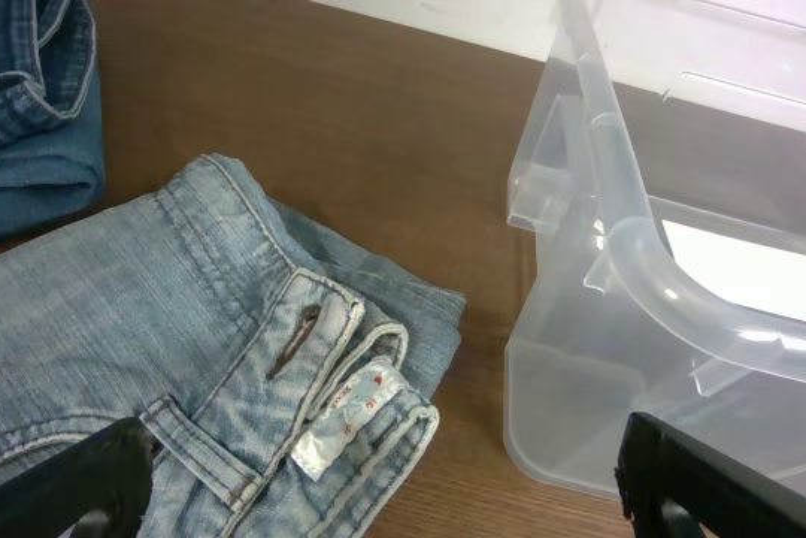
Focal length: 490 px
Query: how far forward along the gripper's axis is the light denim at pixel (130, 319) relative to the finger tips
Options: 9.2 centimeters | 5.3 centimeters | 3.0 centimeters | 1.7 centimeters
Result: 9.2 centimeters
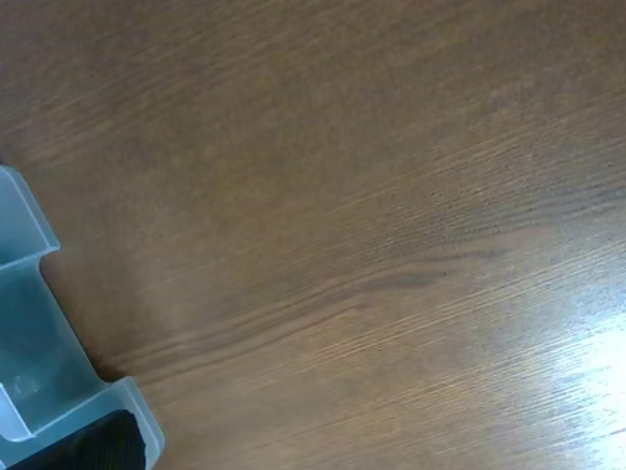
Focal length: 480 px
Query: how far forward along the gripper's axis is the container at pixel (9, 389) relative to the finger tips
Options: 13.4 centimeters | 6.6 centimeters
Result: 13.4 centimeters
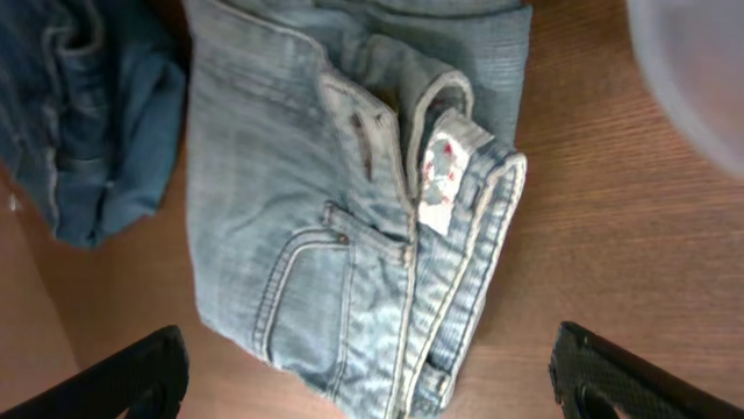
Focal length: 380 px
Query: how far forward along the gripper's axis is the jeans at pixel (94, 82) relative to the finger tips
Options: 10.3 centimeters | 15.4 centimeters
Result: 15.4 centimeters
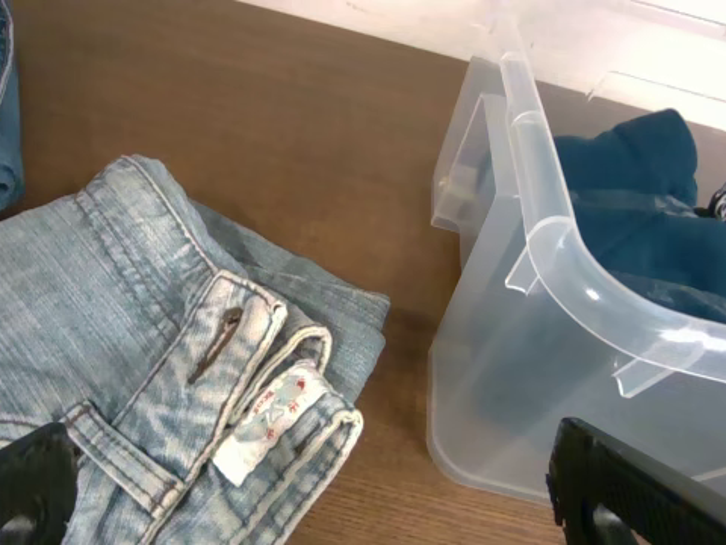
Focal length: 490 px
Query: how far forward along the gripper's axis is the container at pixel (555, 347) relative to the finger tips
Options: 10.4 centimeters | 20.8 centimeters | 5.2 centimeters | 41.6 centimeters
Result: 5.2 centimeters
